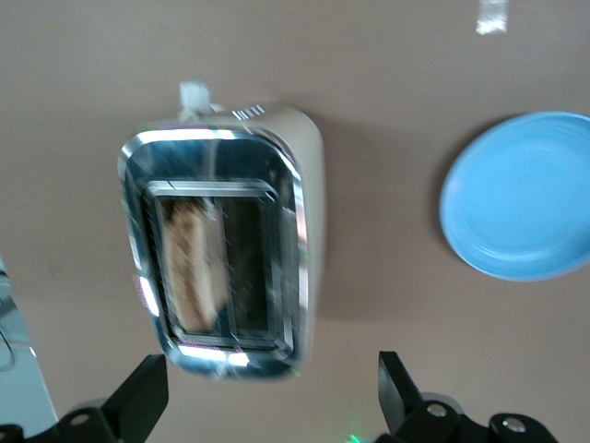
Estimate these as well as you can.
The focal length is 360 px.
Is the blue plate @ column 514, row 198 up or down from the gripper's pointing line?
up

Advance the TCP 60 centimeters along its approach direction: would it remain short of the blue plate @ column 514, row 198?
no

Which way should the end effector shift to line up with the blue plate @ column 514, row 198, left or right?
right

